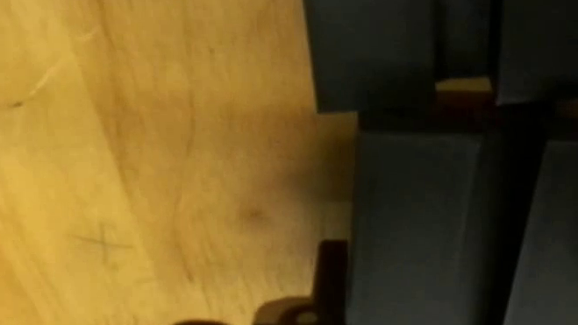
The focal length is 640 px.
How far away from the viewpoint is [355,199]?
130mm

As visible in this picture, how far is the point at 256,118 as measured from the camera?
0.528 ft

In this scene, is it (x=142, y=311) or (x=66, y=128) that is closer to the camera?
(x=66, y=128)

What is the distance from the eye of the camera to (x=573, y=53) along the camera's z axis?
12.4cm

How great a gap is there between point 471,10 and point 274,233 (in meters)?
0.085

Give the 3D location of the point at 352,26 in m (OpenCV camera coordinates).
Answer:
(0.012, -0.026, 0.122)

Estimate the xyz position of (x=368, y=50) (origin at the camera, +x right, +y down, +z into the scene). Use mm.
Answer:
(15, -22, 124)

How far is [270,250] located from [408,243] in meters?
0.060

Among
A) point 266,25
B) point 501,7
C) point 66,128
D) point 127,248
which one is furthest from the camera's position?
point 127,248

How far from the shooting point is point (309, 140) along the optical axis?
16.2cm

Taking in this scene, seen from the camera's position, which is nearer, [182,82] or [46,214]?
[182,82]

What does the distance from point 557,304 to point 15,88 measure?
5.39 inches

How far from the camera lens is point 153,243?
18.7 cm

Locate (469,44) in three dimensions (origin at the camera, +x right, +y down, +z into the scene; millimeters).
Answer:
(37, -24, 130)

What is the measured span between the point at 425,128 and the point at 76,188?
10.1cm

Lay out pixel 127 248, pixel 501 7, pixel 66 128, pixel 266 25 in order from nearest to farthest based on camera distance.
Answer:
1. pixel 501 7
2. pixel 266 25
3. pixel 66 128
4. pixel 127 248

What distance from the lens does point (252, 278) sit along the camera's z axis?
191mm

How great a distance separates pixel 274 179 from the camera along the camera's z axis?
0.170 metres

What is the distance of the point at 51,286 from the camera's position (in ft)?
0.661

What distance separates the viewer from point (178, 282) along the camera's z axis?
0.640ft

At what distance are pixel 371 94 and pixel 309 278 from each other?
7.8cm

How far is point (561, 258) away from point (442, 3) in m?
0.059

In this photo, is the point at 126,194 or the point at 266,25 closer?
the point at 266,25
